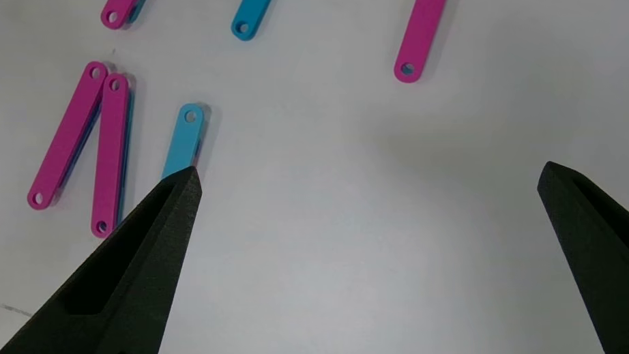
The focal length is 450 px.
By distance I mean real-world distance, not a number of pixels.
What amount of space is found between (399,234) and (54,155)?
0.919ft

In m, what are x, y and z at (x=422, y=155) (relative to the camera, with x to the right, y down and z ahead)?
(0.077, -0.015, 0.315)

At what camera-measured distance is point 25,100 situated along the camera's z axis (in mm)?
387

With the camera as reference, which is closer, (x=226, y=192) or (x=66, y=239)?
(x=226, y=192)

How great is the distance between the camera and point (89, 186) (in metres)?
0.370

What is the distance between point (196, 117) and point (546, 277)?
0.276 meters

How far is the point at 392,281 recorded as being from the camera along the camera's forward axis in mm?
312

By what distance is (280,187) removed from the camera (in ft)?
1.098

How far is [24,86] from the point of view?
1.272 feet

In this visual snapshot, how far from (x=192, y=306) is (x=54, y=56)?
237 millimetres

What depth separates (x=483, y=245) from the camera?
0.301 metres

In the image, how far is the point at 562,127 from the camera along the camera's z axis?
0.297 metres

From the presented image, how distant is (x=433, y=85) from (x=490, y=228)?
0.357ft

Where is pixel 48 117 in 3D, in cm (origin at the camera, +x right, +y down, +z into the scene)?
(-22.0, -4.9, 38.1)

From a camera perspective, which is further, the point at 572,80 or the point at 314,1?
the point at 314,1

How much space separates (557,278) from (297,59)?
9.51 inches

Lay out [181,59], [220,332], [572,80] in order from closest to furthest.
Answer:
[572,80] → [220,332] → [181,59]

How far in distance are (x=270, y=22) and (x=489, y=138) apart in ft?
0.603

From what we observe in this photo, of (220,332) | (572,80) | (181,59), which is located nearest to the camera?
(572,80)

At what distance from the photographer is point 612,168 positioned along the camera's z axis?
0.288 m

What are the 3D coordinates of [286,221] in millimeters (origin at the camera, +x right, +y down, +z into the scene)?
(-21, 33, 332)

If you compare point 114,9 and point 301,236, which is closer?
point 301,236

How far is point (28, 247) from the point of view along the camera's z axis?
0.380 meters
